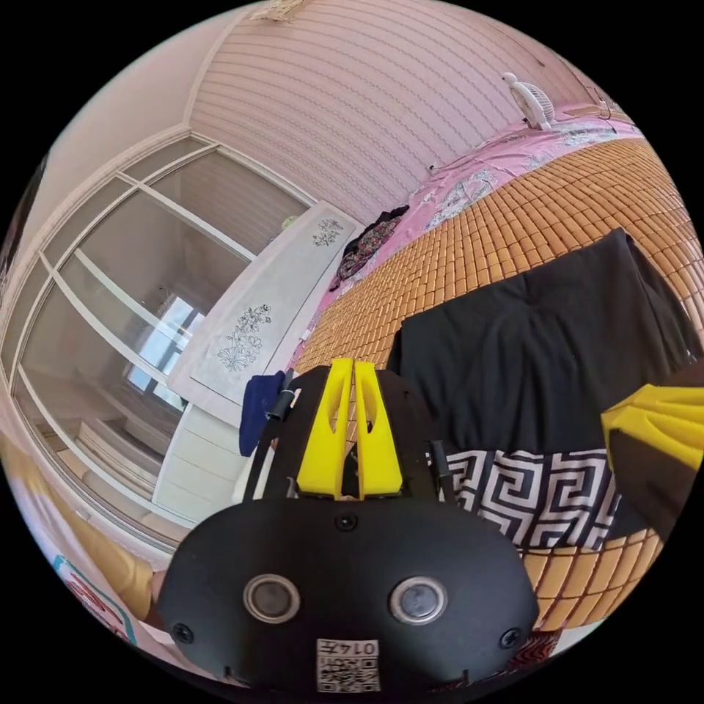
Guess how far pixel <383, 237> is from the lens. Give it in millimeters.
It's about 1023 mm away.
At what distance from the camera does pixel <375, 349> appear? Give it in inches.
I'd estimate 19.1 in.
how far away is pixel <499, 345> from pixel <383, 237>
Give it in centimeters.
They're about 103.1 cm apart.
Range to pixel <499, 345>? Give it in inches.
I'd estimate 8.7 in.
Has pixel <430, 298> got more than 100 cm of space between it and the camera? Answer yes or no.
no
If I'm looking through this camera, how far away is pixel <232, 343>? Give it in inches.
Somewhere near 40.0 in.
